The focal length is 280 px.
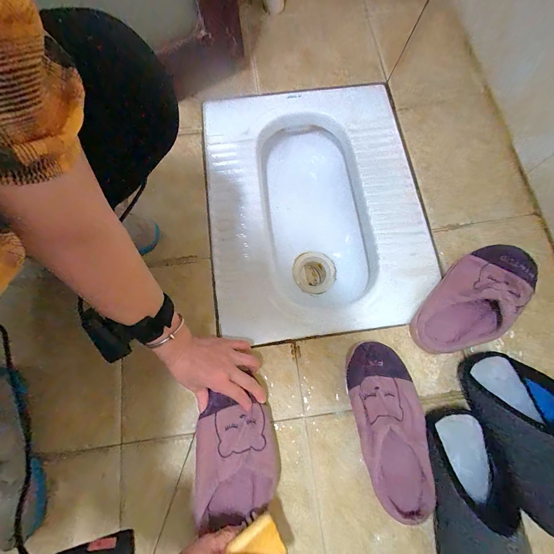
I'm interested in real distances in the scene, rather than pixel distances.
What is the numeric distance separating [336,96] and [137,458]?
78.5cm

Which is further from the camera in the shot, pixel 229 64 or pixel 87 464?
pixel 229 64

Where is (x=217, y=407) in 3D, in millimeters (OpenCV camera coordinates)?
(-94, 204, 445)

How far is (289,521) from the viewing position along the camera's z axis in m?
0.426

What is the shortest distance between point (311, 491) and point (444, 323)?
0.344 m

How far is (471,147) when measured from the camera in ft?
1.904

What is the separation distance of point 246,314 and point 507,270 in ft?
1.502

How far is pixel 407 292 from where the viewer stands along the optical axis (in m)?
0.517

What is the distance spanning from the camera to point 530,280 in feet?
1.531

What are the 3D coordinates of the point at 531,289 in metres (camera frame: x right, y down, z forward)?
(0.413, 0.021, 0.461)

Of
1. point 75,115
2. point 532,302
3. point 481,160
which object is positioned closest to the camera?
point 75,115

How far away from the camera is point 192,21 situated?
20.83 inches

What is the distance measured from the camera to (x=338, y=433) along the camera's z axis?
1.500 feet

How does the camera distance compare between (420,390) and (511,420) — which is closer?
(511,420)

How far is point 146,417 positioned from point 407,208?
1.994ft

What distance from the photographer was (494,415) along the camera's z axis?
1.345 feet

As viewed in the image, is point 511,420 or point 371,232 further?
point 371,232

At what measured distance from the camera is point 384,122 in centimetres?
61.4

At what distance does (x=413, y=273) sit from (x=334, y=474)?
36.7cm

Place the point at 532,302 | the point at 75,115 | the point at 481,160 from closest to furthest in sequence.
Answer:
1. the point at 75,115
2. the point at 532,302
3. the point at 481,160

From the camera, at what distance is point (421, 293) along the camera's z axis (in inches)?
20.09

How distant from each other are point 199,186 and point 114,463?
1.670ft

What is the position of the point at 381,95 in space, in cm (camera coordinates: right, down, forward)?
(24.1, -42.1, 65.7)
